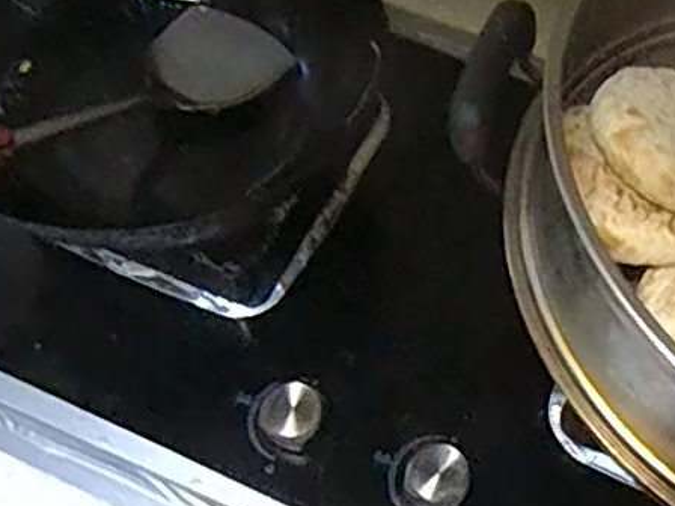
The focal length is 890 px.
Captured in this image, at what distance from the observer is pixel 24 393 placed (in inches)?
24.07

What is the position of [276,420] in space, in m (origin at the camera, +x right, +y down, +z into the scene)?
(-0.038, 0.106, 0.564)

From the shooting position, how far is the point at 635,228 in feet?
1.357

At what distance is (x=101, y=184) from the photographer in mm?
637

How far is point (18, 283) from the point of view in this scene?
640mm

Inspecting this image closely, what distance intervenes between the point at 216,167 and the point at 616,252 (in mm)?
313

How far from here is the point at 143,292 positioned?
24.79 inches

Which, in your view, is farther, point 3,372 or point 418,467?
point 3,372

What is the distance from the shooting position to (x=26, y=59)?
633 mm

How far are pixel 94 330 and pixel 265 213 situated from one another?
0.471ft

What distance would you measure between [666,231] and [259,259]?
307 millimetres

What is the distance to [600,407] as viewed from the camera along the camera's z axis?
0.381 meters

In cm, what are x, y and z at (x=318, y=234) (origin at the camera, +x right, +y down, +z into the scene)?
(-1.3, -1.4, 65.1)

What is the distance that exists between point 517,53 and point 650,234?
0.381 feet

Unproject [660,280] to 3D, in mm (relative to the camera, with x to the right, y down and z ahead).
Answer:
(156, 13, 418)

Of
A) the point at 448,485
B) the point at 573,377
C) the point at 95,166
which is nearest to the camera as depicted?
the point at 573,377

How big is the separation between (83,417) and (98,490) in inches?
1.94

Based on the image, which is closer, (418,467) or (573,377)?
(573,377)

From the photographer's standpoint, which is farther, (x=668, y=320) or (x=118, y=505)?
(x=118, y=505)

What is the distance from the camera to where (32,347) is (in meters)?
0.630

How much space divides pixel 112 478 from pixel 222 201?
0.651 feet

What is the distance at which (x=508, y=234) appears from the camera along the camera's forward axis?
1.417ft

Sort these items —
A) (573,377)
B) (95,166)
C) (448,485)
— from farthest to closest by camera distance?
(95,166)
(448,485)
(573,377)
